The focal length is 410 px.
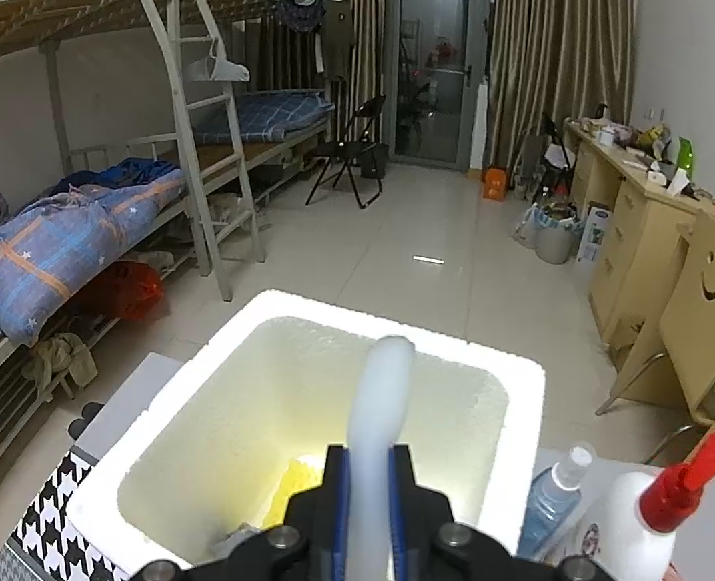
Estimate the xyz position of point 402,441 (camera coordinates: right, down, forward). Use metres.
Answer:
(0.028, 0.094, 0.244)

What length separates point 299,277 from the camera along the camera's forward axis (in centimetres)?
202.9

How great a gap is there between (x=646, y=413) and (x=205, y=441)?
1.687 meters

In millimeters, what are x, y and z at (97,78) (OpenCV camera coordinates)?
(-1623, -1414, 1948)

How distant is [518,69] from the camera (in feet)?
9.210

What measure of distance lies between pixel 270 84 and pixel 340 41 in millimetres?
856

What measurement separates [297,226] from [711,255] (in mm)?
2199

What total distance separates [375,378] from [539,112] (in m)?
3.499

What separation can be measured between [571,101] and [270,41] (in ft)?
8.711

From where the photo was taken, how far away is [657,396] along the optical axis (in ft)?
4.048

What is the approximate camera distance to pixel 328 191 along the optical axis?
3076 mm

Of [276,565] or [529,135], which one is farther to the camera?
[529,135]

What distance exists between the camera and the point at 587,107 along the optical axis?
9.141ft

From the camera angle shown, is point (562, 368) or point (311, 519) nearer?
point (311, 519)

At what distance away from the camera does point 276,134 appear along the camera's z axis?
267.8cm

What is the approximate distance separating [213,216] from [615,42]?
3.288 m

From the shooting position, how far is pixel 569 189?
8.226 ft

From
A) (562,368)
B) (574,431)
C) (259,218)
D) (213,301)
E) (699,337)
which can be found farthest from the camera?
(259,218)

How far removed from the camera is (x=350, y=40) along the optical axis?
3.007 m

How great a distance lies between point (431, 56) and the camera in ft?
10.343

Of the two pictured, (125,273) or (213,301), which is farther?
(213,301)

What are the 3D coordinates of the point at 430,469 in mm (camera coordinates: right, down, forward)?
(48, 115, 245)

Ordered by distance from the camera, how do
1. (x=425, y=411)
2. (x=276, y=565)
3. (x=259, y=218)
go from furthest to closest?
1. (x=259, y=218)
2. (x=425, y=411)
3. (x=276, y=565)
